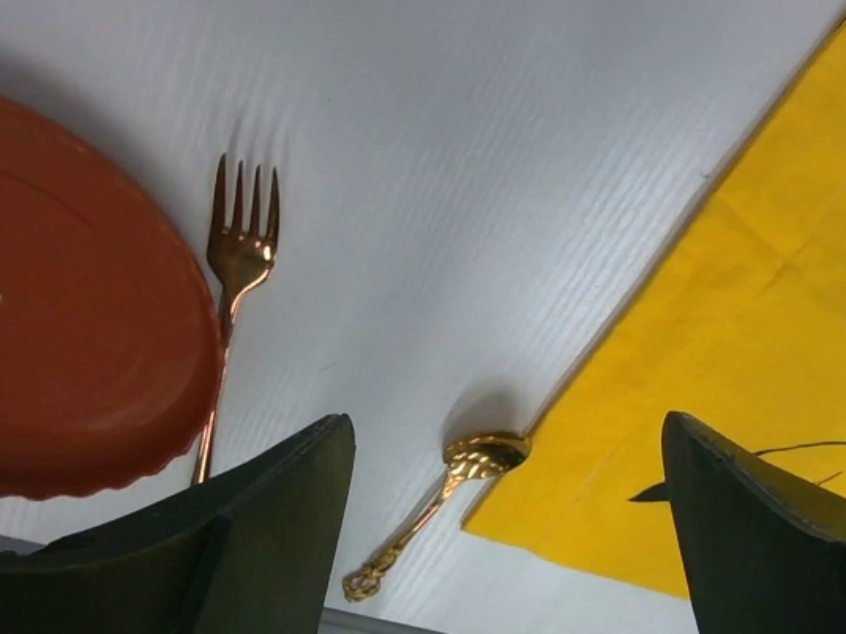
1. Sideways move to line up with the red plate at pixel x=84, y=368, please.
Left 17.1 cm.
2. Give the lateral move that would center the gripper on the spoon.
Left 2.8 cm.
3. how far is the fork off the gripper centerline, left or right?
Left 9.7 cm.
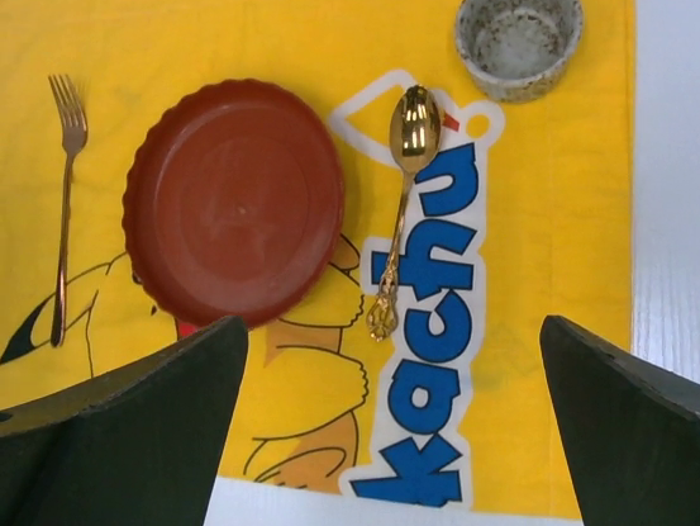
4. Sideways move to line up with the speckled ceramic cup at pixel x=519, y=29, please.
Right 7.7 cm.
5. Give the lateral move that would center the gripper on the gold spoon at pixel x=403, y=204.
Right 0.3 cm.
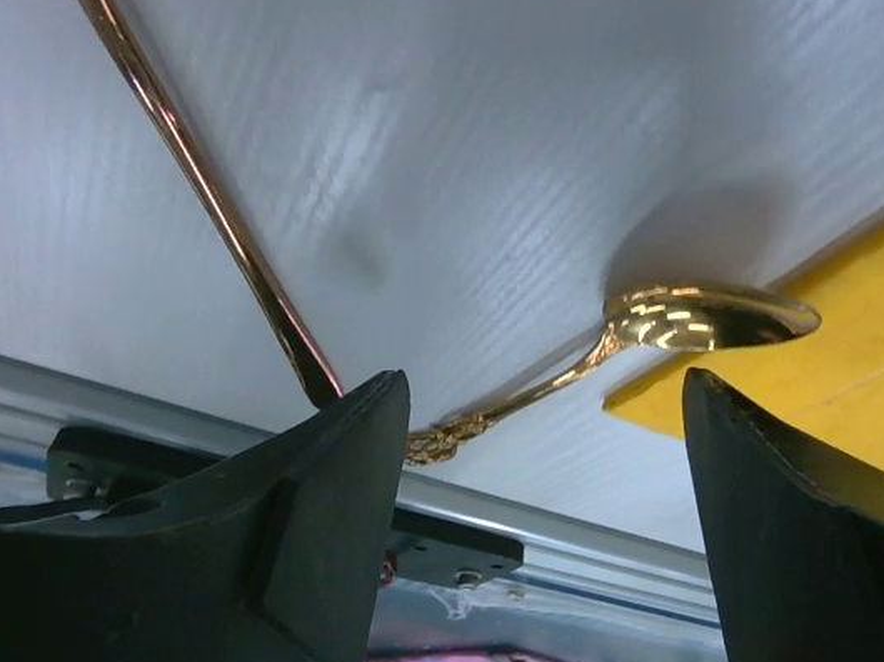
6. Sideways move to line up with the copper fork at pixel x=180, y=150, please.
Left 7.0 cm.
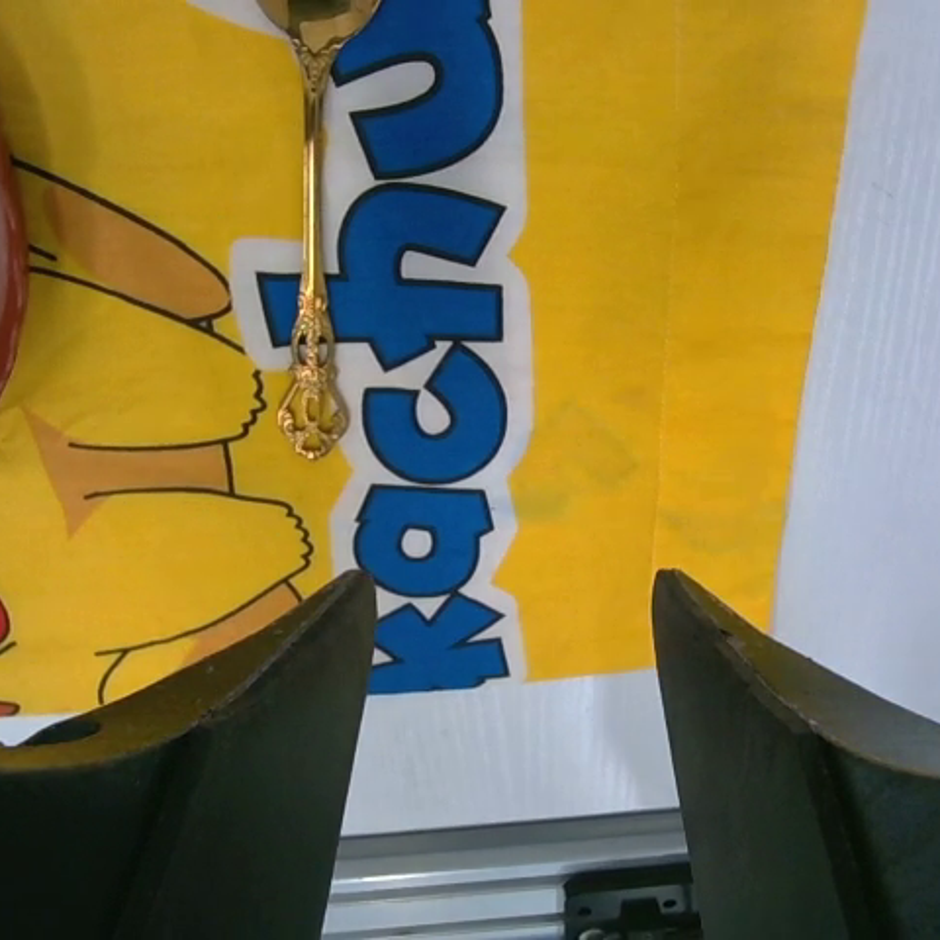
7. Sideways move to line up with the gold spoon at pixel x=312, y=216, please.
Left 5.3 cm.
